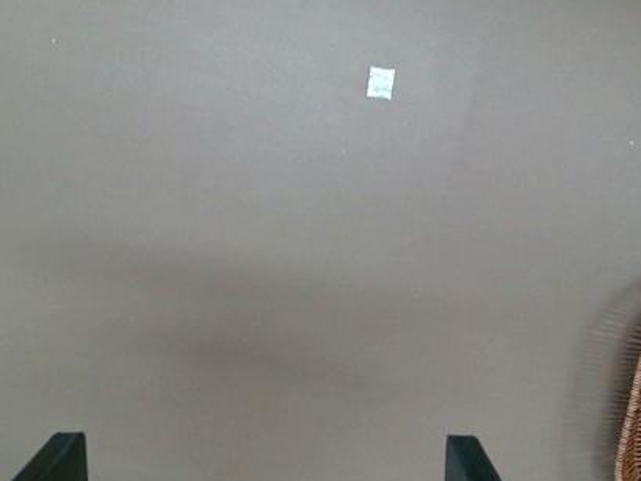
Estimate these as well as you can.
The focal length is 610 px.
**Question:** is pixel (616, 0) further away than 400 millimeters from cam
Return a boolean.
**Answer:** True

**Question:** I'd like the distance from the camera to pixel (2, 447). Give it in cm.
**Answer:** 61.8

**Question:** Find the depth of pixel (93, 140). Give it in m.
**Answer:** 0.575

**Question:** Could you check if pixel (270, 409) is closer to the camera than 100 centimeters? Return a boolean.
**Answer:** True

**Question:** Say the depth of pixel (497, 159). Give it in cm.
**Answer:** 60.0

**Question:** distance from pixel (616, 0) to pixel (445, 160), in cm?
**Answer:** 22.3

